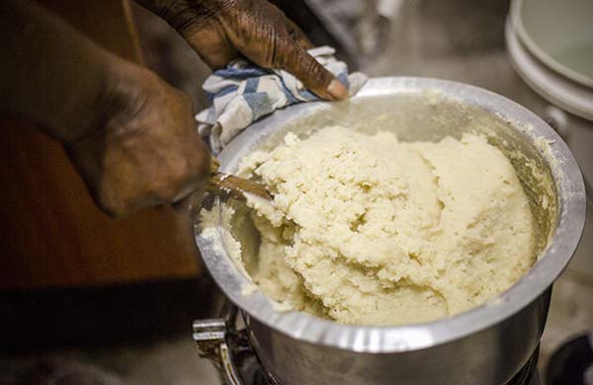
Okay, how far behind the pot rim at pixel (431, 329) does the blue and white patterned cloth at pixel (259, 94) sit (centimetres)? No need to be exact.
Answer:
19 cm.
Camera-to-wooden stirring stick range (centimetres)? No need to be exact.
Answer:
83 cm.
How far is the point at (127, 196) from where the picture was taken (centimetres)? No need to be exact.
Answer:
78 cm.
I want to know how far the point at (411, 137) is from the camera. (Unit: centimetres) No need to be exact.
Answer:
94 cm.
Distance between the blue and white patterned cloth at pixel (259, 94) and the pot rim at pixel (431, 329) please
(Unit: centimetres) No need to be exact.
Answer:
31 cm.
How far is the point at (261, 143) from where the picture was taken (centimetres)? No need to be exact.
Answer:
89 cm.
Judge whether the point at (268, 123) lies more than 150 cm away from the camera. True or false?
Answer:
False.
